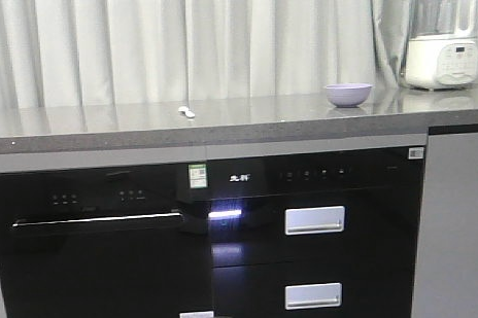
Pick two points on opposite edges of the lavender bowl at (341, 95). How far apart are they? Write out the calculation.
Real size ≈ 11.1 cm
Edge pixels: (327, 95), (368, 95)
Size in the image = 368 - 327 = 41 px
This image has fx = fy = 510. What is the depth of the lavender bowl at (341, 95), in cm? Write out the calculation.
Depth = focal length × real size / size in the image = 510 × 11.1 / 41 = 138.1 cm
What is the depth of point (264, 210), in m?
1.398
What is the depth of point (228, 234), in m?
1.415
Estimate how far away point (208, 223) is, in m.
1.401
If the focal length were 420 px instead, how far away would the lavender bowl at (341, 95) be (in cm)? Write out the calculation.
Depth = focal length × real size / size in the image = 420 × 11.1 / 41 = 113.7 cm
